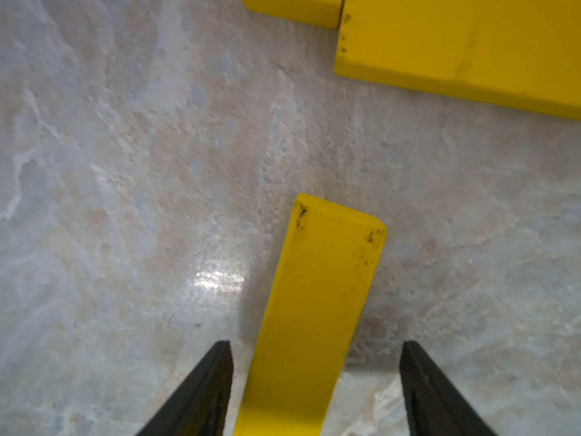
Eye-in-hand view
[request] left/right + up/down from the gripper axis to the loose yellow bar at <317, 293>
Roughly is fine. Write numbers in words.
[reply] Zero inches left and one inch up.
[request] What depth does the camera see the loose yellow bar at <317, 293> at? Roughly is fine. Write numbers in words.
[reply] Three inches.
